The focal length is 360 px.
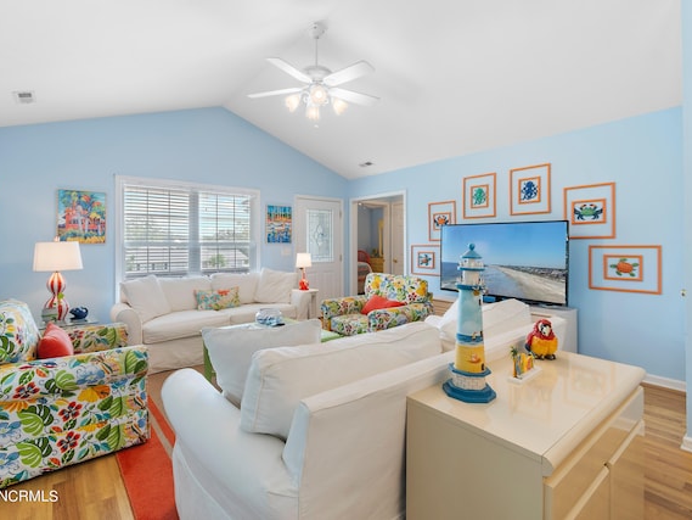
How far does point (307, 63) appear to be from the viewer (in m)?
3.77

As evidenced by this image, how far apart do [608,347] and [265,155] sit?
487cm

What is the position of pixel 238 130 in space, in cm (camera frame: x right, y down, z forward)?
(-155, -187, 514)

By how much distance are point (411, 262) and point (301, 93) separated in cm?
302

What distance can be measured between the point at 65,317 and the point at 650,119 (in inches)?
222

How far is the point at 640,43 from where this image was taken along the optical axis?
2654 mm

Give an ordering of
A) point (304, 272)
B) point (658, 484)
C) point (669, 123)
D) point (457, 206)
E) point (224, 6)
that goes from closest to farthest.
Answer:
point (658, 484) < point (224, 6) < point (669, 123) < point (457, 206) < point (304, 272)

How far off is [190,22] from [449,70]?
2.21 meters

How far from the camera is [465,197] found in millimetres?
4599

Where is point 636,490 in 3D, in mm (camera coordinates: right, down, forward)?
(1113, 882, 1397)

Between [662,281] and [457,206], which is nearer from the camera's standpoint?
[662,281]

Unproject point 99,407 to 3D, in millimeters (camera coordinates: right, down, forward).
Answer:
(-1416, 844, 2017)

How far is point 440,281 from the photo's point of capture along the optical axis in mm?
4705

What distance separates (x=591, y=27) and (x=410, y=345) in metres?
2.77

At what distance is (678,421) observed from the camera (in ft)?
8.29

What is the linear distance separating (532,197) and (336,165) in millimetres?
3065

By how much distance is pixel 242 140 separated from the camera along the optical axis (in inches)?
204

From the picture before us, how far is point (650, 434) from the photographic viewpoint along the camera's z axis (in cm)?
237

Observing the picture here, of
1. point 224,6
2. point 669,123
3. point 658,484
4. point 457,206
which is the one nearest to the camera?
point 658,484

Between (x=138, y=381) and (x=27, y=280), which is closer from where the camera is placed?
(x=138, y=381)

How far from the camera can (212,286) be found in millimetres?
4482

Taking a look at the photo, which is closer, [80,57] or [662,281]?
[80,57]

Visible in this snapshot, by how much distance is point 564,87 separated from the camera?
126 inches
